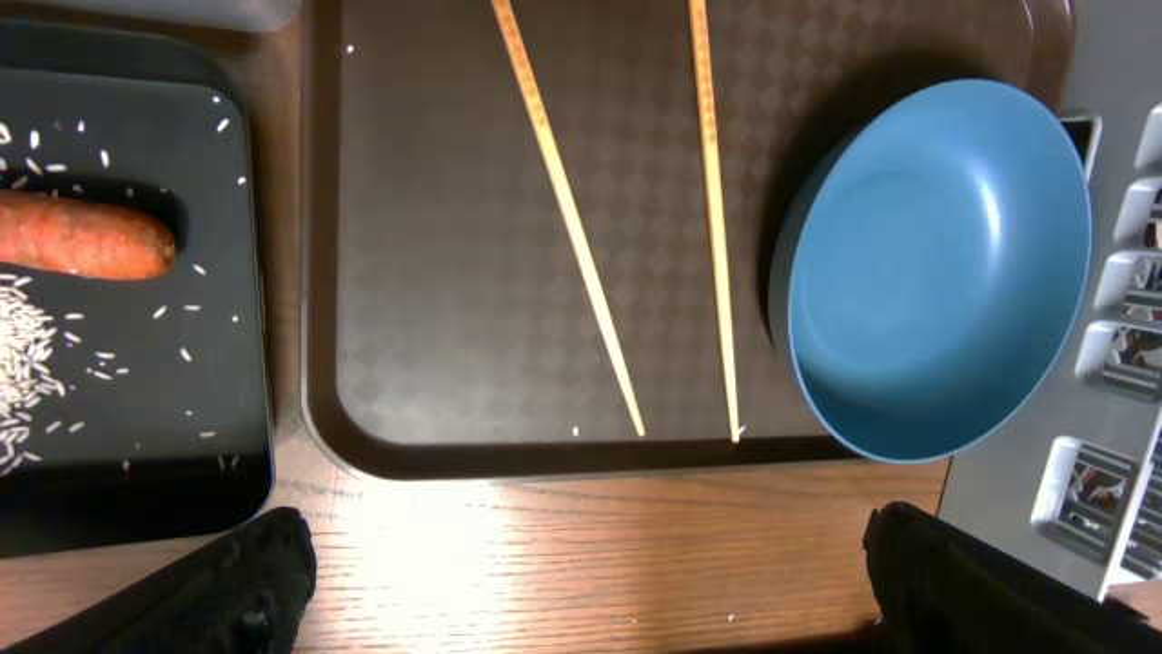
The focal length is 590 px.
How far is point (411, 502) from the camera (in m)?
0.300
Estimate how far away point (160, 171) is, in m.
0.234
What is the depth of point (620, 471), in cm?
32.0
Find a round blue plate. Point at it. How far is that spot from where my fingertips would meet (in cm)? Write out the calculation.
Where the fingertips would meet: pixel (579, 536), depth ≈ 9.5 cm
Round blue plate: pixel (941, 264), depth ≈ 35.9 cm
Ahead = object depth − fingertip depth = 35.9 − 9.5 = 26.4 cm
Right of the fingertips ≈ 21.9 cm
Down from the fingertips ≈ -7.3 cm
Distance = √(ahead² + right² + down²) = √(26.4² + 21.9² + (-7.3)²) = 35.1 cm
